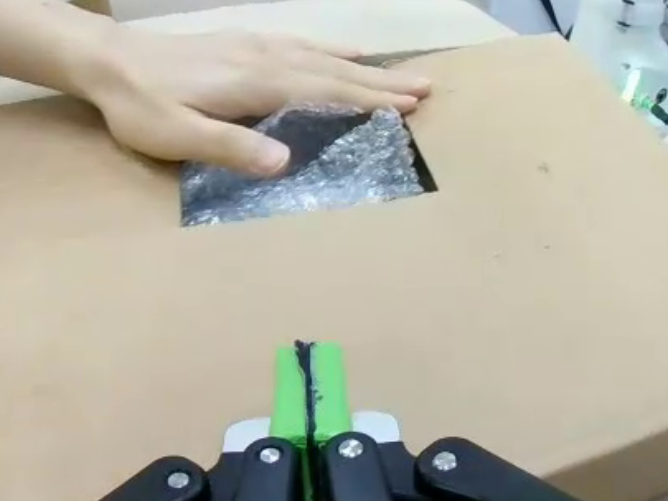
How far from the camera would you say the point at [401, 427] is? -> 0.160 meters
So how far away from us is the point at [314, 389] in this picture? -> 0.132 meters
Does the point at [172, 111] fall at a range of less than 0.4 meters from the camera? True or false? -> true
